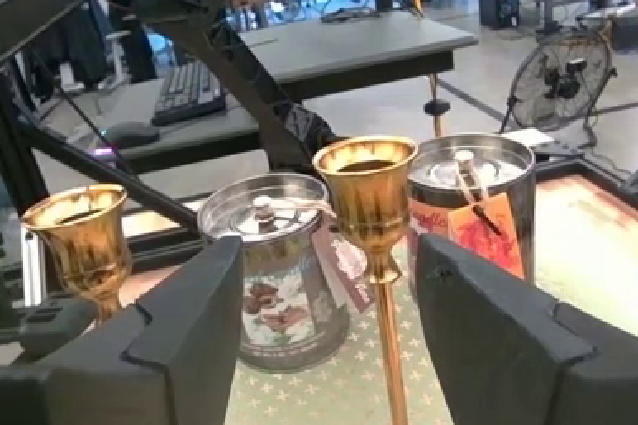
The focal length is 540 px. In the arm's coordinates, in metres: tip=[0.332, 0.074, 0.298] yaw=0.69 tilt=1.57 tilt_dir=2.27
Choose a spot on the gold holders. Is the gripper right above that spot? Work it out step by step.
Gold holders: at (369, 179)
Where the gripper would land: below the image
Error right in the image ≈ 0.013 m
Error up in the image ≈ 0.057 m
Image right, in the arm's axes = (cos(yaw), sin(yaw)) = (cos(0.69), sin(0.69)) = (0.771, 0.637)
Image up, in the arm's axes = (-sin(yaw), cos(yaw)) = (-0.637, 0.771)
Move = error right × image right + error up × image up = 0.013 × (0.771, 0.637) + 0.057 × (-0.637, 0.771) = (-0.026, 0.052) m
Target = tip + move = (0.332, 0.074) + (-0.026, 0.052) = (0.306, 0.126) m
Distance to move = √((-0.026)² + 0.052²) = 0.058 m
Lined up (within 0.02 m)? 0.058 ≥ 0.02, so no
